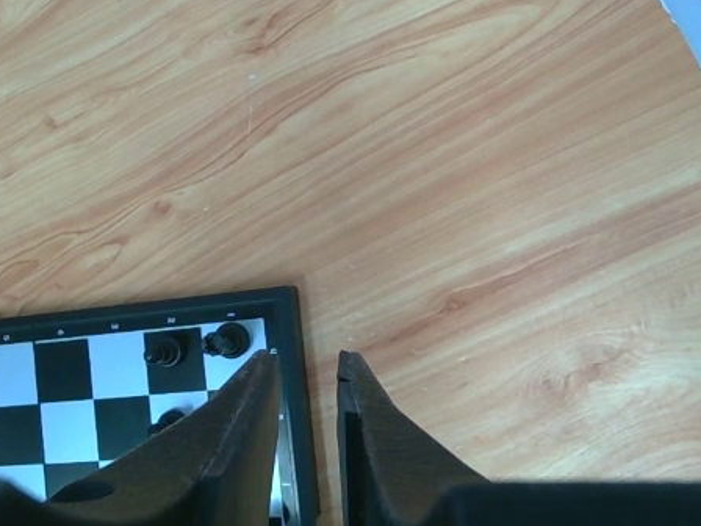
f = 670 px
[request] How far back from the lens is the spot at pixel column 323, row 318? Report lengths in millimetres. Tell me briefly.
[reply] I'd say 336 millimetres.
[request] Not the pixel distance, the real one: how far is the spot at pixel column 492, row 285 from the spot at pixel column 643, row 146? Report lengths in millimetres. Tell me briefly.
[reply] It comes to 93 millimetres.
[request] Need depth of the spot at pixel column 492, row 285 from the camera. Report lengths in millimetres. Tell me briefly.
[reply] Depth: 321 millimetres.
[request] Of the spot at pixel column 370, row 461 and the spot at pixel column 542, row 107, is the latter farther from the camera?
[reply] Yep.
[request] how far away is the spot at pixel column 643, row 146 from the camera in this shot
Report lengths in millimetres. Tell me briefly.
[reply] 311 millimetres from the camera.
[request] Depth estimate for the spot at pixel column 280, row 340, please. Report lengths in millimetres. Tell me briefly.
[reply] It's about 324 millimetres away.
